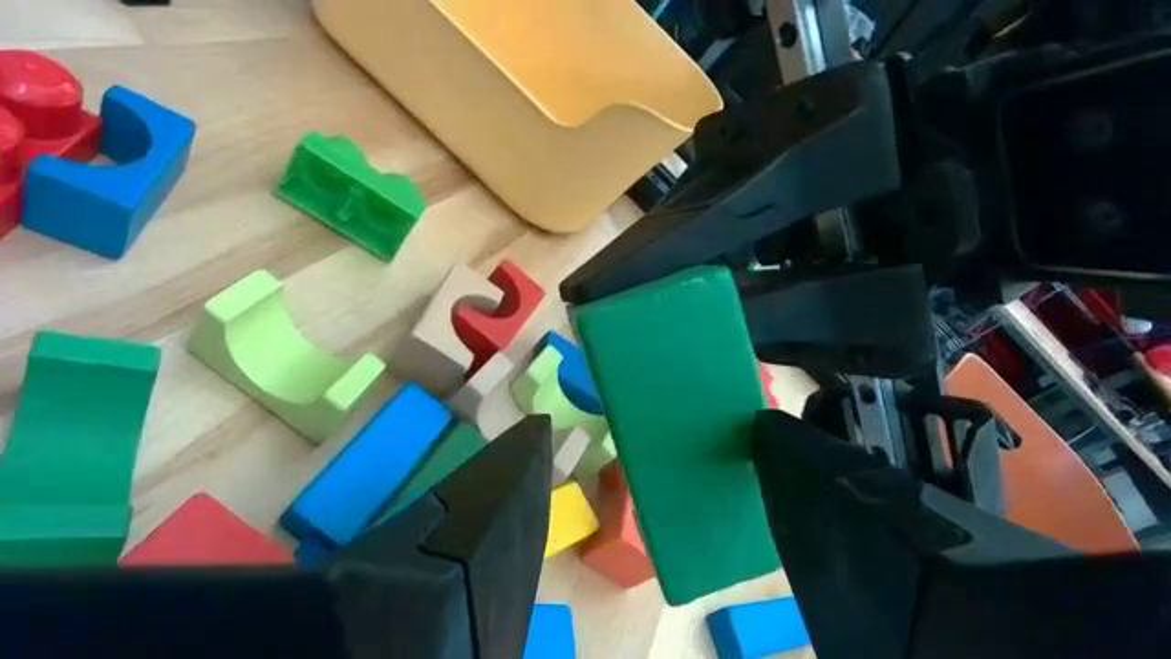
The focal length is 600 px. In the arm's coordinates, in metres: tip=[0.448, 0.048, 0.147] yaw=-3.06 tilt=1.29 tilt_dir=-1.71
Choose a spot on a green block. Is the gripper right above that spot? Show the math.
Green block: pixel (665, 332)
Where the gripper would land: (639, 438)
Error right in the image ≈ -0.005 m, ignoring height (the point only appears right of the landing spot because of the viewpoint)
Error up in the image ≈ 0.013 m
Image right, in the arm's axes = (cos(yaw), sin(yaw)) = (cos(-3.06), sin(-3.06)) = (-0.997, -0.082)
Image up, in the arm's axes = (-sin(yaw), cos(yaw)) = (0.082, -0.997)
Move = error right × image right + error up × image up = -0.005 × (-0.997, -0.082) + 0.013 × (0.082, -0.997) = (0.006, -0.013) m
New position = tip + move = (0.448, 0.048) + (0.006, -0.013) = (0.454, 0.035) m
Distance to move = √(0.006² + (-0.013)²) = 0.014 m
Lined up (within 0.02 m)? 0.014 < 0.02, so yes
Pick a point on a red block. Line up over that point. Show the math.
Red block: pixel (202, 537)
Where the gripper would land: (639, 438)
Error right in the image ≈ -0.056 m
Error up in the image ≈ 0.003 m
Image right, in the arm's axes = (cos(yaw), sin(yaw)) = (cos(-3.06), sin(-3.06)) = (-0.997, -0.082)
Image up, in the arm's axes = (-sin(yaw), cos(yaw)) = (0.082, -0.997)
Move = error right × image right + error up × image up = -0.056 × (-0.997, -0.082) + 0.003 × (0.082, -0.997) = (0.056, 0.002) m
New position = tip + move = (0.448, 0.048) + (0.056, 0.002) = (0.504, 0.050) m
Distance to move = √(0.056² + 0.002²) = 0.056 m
Lined up before the move (within 0.02 m)? 0.056 ≥ 0.02, so no
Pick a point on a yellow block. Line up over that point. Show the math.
Yellow block: pixel (571, 513)
Where the gripper would land: (639, 438)
Error right in the image ≈ 0.076 m, ignoring height (the point only appears left of the landing spot because of the viewpoint)
Error up in the image ≈ 0.079 m, ignoring height (the point only appears below the landing spot because of the viewpoint)
Image right, in the arm's axes = (cos(yaw), sin(yaw)) = (cos(-3.06), sin(-3.06)) = (-0.997, -0.082)
Image up, in the arm's axes = (-sin(yaw), cos(yaw)) = (0.082, -0.997)
Move = error right × image right + error up × image up = 0.076 × (-0.997, -0.082) + 0.079 × (0.082, -0.997) = (-0.069, -0.085) m
New position = tip + move = (0.448, 0.048) + (-0.069, -0.085) = (0.379, -0.037) m
Distance to move = √((-0.069)² + (-0.085)²) = 0.109 m
Lined up before the move (within 0.02 m)? 0.109 ≥ 0.02, so no
